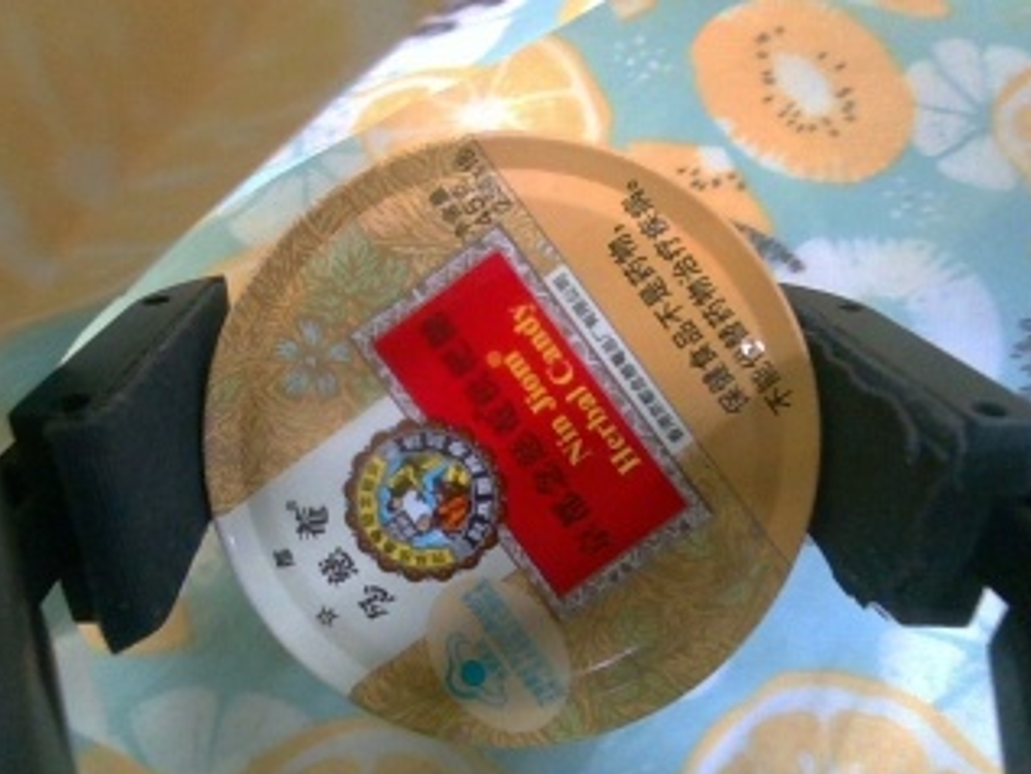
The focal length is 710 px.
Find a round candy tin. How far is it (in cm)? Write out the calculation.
Pixel: (515, 408)
Edge pixels: (298, 225), (728, 655)
Size in the image = sqrt((728 - 298)^2 + (655 - 225)^2) = 608 px
Physical size ≈ 6.4 cm
Distance from the camera = focal length * physical size / size in the image = 710 * 6.4 / 608 = 7.5 cm
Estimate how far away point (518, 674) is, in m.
0.073
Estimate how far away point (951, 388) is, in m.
0.067
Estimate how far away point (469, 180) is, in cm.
7.3
